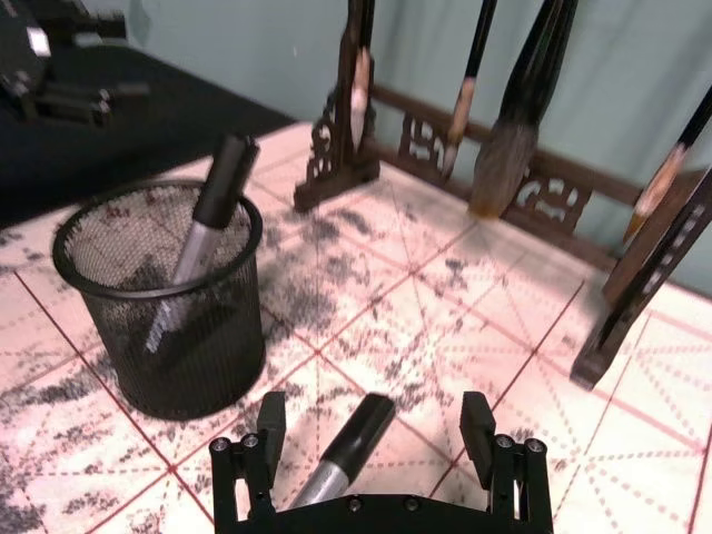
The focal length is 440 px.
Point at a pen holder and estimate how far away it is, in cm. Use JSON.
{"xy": [117, 250], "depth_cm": 23.3}
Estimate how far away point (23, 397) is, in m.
0.23
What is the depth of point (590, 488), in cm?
21.8
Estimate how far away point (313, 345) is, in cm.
27.3
